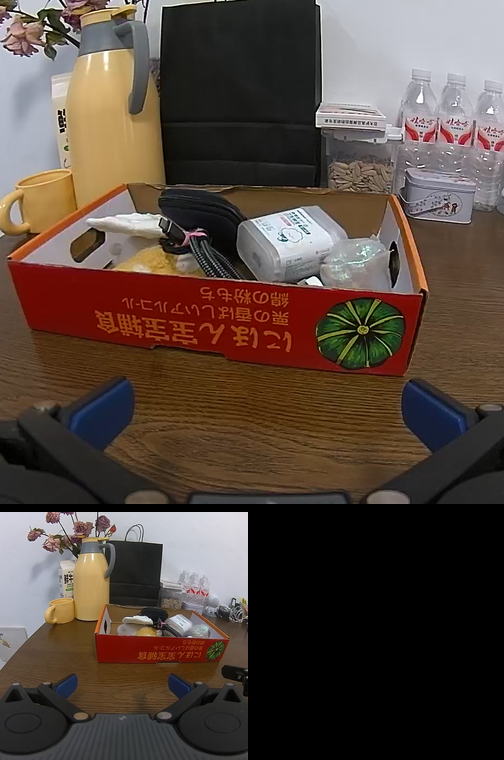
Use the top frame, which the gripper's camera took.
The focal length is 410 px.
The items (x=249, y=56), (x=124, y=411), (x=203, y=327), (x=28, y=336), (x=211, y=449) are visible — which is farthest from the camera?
(x=249, y=56)

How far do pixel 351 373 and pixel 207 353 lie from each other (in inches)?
4.24

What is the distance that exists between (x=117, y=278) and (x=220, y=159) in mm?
397

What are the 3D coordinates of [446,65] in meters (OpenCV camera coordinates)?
(0.322, -0.324, 0.590)

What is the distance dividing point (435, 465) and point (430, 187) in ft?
1.830

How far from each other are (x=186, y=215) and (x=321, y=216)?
127 millimetres

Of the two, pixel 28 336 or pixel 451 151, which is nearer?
pixel 28 336

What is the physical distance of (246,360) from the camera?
290mm

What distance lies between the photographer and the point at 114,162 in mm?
526

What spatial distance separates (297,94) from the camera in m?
0.568

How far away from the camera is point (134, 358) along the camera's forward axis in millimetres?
300

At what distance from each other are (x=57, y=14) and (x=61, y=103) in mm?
186

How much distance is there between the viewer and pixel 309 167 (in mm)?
606

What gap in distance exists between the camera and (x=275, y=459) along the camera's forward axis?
213 millimetres

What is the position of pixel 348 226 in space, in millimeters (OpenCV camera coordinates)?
(110, -30, 463)

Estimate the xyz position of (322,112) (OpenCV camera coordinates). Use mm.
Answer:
(94, -191, 534)

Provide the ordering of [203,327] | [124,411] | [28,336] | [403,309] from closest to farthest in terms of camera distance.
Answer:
[124,411], [403,309], [203,327], [28,336]

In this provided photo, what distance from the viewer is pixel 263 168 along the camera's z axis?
2.054 ft

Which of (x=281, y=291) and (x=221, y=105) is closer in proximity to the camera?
(x=281, y=291)

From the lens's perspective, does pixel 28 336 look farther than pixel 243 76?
No

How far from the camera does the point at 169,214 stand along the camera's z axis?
35.6cm

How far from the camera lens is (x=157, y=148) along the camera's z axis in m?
0.572

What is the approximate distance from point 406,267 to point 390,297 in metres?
0.069
